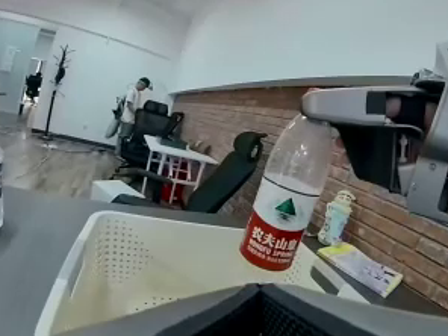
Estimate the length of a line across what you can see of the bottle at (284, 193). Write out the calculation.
Physical size ≈ 5.7 cm
Endpoints: (261, 184), (314, 205)
Apparent size = √((314 − 261)² + (205 − 184)²) = 57 px
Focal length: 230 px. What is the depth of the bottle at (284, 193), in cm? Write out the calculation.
Distance = focal length × physical size ÷ apparent size = 230 × 5.7 ÷ 57 = 23.0 cm
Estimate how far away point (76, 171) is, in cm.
257.6
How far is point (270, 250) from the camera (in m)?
0.23
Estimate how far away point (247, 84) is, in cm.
162.6
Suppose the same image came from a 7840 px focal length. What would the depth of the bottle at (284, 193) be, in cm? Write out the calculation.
Distance = focal length × physical size ÷ apparent size = 7840 × 5.7 ÷ 57 = 784.0 cm
